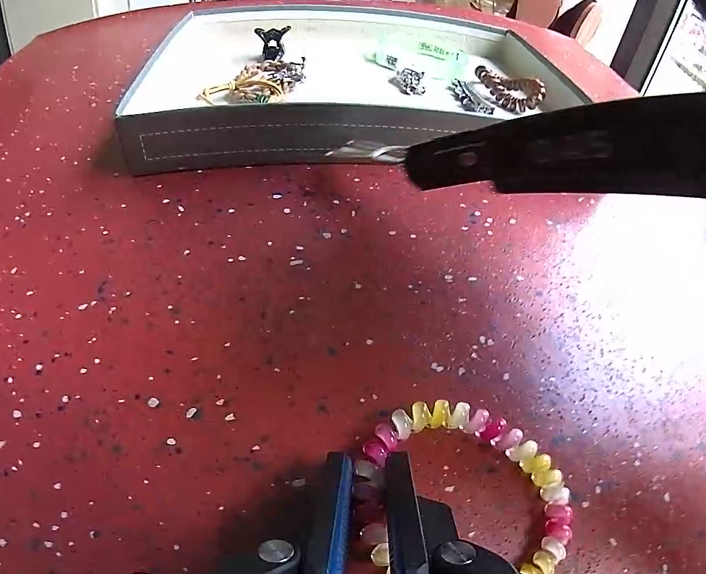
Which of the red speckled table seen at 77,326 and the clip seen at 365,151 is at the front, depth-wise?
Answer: The red speckled table
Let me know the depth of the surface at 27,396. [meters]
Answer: Around 0.128 meters
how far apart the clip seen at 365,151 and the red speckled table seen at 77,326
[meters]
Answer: Around 0.156 meters
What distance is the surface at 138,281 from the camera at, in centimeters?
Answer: Around 16.6 centimeters
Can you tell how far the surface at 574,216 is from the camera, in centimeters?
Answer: Around 22.5 centimeters
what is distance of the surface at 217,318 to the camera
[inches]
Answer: Around 6.2 inches
